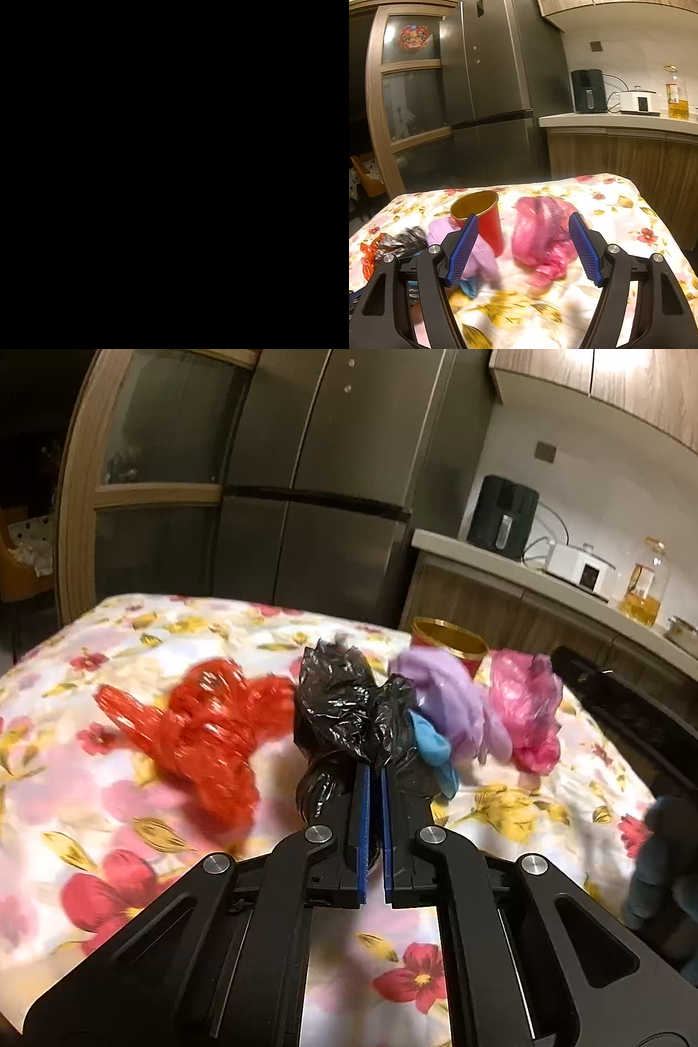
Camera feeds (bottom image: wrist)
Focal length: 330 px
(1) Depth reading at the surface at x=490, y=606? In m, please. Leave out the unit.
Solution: 0.819
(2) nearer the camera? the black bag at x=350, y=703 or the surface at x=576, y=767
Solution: black bag at x=350, y=703
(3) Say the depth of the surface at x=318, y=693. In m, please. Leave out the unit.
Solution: 0.138
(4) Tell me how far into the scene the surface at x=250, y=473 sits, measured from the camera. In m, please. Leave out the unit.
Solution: 0.872
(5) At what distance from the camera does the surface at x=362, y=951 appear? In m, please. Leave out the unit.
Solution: 0.118
